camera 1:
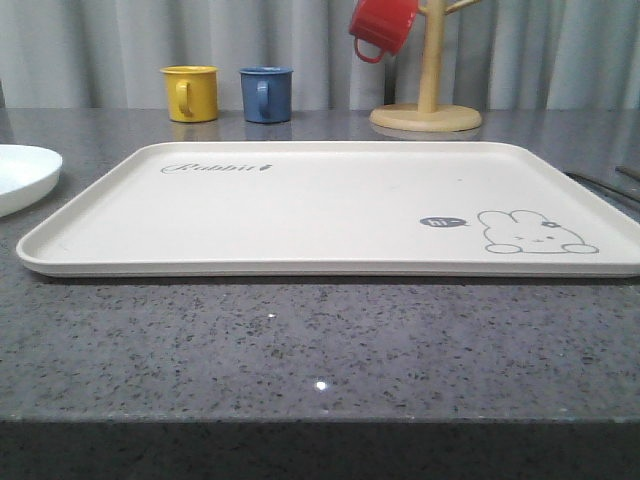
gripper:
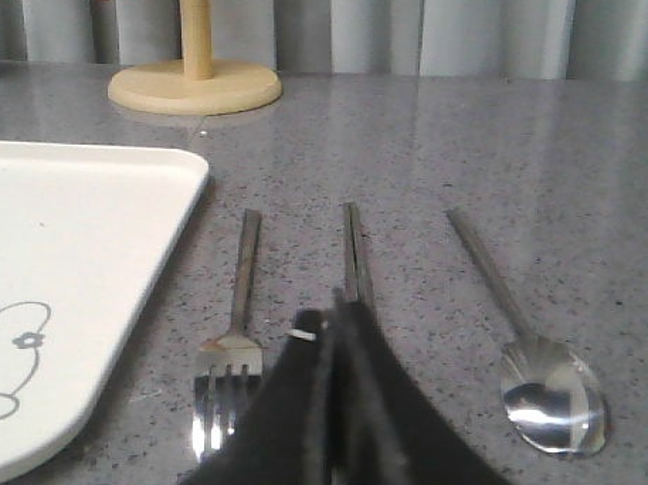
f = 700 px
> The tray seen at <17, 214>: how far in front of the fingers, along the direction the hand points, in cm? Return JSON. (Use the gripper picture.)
{"value_cm": 25}
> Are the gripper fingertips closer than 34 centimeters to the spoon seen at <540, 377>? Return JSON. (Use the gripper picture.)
{"value": true}
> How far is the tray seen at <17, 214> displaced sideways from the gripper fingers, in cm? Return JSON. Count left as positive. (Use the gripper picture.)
{"left_cm": 17}
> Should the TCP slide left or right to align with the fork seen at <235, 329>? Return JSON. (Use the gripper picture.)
{"value": "left"}
